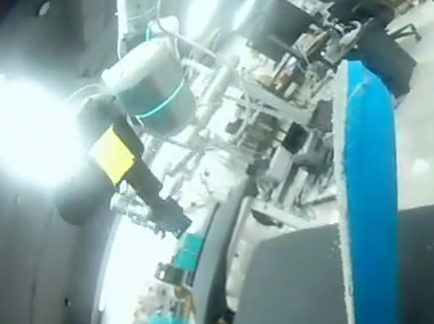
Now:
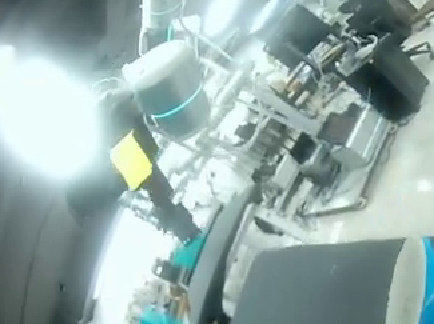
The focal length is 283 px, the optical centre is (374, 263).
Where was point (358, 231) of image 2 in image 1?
hidden
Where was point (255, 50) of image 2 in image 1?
[239, 46]
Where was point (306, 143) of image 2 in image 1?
[297, 133]
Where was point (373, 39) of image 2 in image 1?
[356, 25]
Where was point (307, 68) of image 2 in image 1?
[293, 59]
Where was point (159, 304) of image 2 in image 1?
[165, 308]
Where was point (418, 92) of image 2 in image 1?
[406, 74]
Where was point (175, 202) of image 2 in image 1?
[165, 197]
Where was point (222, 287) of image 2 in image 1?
[224, 283]
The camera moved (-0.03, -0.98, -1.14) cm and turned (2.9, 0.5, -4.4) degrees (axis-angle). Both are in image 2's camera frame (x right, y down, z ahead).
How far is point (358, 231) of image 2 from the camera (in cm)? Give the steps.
Match in image 1: hidden, so can't triangulate
Depth ≈ 175.5 cm
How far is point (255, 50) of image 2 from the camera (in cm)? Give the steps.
Match in image 1: (239, 46)
Lens distortion: too large to triangulate
Depth ≈ 435.3 cm
